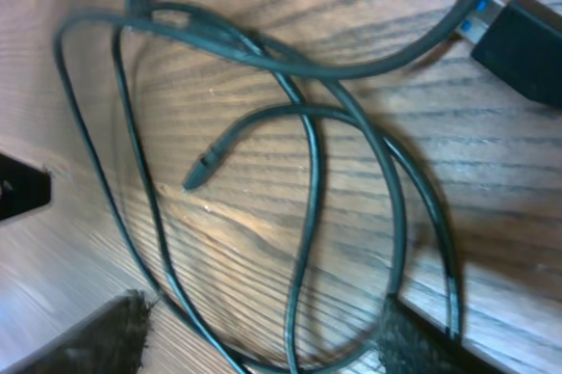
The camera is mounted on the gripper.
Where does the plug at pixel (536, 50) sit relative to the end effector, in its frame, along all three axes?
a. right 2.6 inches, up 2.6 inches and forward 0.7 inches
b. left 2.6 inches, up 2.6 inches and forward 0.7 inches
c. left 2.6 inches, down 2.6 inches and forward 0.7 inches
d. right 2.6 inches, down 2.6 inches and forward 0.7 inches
a.
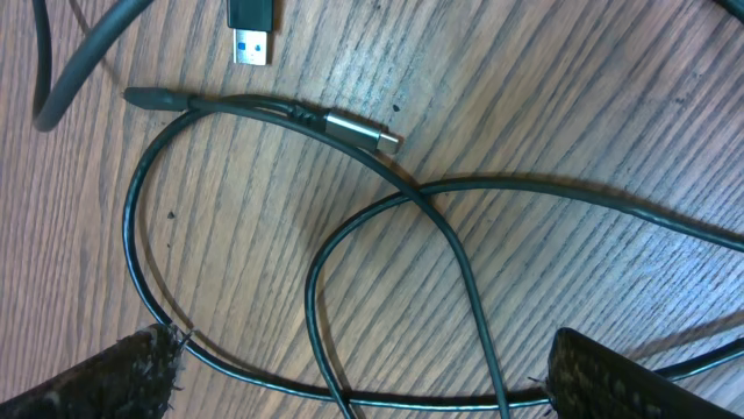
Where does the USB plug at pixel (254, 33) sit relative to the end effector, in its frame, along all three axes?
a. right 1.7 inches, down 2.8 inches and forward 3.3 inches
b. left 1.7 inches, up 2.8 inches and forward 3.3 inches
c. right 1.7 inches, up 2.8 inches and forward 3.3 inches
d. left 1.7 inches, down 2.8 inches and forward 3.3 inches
b.
